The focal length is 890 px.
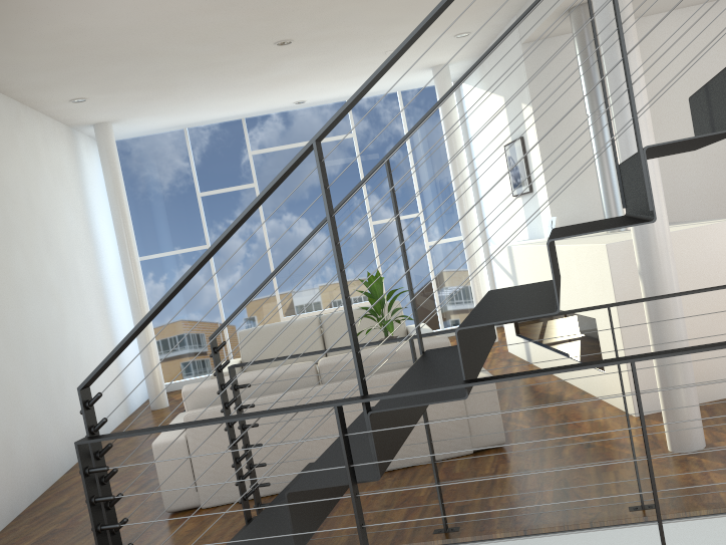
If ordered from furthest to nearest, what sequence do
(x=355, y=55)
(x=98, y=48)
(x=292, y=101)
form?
(x=292, y=101) → (x=355, y=55) → (x=98, y=48)

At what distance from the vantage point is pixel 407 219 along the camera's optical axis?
860 cm

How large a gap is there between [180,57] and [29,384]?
219 centimetres

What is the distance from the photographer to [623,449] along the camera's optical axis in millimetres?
3731

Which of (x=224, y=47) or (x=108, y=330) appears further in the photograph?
(x=108, y=330)

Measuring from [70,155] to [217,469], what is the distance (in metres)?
3.96

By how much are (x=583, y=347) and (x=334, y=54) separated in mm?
2836

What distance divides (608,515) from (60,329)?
13.7 ft

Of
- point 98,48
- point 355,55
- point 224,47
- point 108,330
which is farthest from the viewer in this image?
point 108,330

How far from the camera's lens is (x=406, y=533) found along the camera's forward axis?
321 cm

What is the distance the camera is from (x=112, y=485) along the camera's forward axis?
4933mm

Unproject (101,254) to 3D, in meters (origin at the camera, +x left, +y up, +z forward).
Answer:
(2.19, 0.15, 7.54)

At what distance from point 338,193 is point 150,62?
3.16 m

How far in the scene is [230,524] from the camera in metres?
3.75

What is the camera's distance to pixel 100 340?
6.97 metres

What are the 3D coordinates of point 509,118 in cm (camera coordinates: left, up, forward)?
(-113, 118, 682)

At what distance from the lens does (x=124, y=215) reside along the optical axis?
24.3 ft

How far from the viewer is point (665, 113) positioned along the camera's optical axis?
5.96 meters

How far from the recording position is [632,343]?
421 cm

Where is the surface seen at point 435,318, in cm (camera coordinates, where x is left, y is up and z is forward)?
(-71, -45, 864)

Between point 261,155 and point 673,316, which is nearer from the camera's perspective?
point 673,316

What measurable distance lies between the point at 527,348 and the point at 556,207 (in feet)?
3.33

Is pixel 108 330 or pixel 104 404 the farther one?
pixel 108 330
